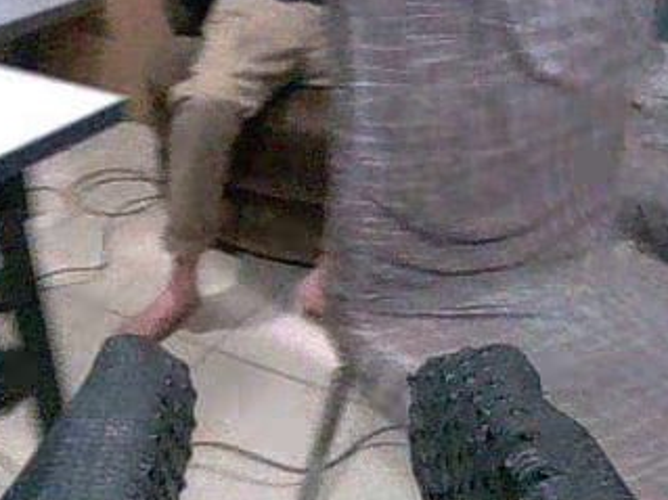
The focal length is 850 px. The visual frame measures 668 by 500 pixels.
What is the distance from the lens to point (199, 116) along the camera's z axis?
1287 millimetres

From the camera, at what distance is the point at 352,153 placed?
0.776 meters

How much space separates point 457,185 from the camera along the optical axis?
848mm

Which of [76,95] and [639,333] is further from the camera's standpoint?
[639,333]

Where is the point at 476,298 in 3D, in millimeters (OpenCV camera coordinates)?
(139, 49, 859)

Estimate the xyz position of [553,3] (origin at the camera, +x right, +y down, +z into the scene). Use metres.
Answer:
(0.212, -0.240, 0.877)

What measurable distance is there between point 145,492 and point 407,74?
0.750 meters

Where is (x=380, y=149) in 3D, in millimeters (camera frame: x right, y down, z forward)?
(40, -90, 786)

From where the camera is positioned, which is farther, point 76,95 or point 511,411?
point 76,95

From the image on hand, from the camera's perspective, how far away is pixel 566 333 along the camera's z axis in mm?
818

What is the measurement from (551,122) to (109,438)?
0.869 m

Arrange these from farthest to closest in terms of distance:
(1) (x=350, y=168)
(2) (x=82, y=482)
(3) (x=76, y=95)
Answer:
(1) (x=350, y=168) > (3) (x=76, y=95) > (2) (x=82, y=482)

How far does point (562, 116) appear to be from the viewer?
0.905 meters

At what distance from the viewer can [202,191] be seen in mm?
1333

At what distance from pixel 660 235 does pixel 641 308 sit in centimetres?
21.7

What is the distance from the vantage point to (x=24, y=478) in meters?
0.072

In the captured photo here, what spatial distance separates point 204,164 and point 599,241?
0.615 meters

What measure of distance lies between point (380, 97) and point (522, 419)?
2.327ft

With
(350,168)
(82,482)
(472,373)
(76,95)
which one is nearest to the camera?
(82,482)

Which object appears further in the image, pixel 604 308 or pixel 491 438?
pixel 604 308

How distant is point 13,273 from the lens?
57.6 centimetres

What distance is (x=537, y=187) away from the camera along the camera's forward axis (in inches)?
35.62
